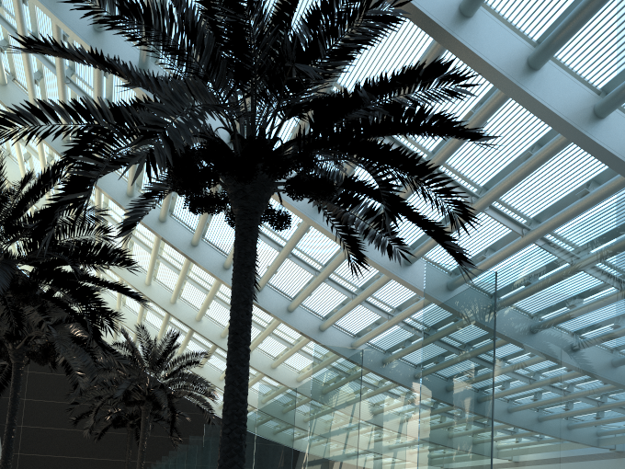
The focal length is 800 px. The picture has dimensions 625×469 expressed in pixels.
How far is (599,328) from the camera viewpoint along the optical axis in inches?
159

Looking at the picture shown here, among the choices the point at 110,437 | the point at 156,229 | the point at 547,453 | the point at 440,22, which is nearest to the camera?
the point at 547,453

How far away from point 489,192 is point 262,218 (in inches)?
159

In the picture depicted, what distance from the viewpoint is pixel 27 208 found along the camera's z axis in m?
14.2

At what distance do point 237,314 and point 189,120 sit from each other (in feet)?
6.87

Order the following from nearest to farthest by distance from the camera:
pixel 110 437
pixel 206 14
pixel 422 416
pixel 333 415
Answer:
pixel 422 416, pixel 333 415, pixel 206 14, pixel 110 437

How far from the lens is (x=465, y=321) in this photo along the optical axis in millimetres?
5149

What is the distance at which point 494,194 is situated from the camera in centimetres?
1184

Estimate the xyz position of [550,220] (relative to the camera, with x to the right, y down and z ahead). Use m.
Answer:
(3.47, -0.21, 11.80)

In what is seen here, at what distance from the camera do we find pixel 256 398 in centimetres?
3185

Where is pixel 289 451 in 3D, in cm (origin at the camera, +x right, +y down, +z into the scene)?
(-31, 281, 1023)

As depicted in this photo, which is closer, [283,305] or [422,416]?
[422,416]

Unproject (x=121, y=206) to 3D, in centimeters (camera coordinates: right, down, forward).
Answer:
(-464, -62, 2042)

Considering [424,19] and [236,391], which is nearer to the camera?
[236,391]

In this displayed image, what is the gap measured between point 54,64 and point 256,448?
427 inches

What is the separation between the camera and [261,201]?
863 centimetres

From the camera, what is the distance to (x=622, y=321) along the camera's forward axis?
3861 mm

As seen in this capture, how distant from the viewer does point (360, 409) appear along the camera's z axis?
303 inches

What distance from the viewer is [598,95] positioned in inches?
385

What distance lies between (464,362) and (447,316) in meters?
0.32

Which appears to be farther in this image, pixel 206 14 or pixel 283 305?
pixel 283 305

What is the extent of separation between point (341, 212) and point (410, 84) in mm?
2374

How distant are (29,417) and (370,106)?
31.4 metres
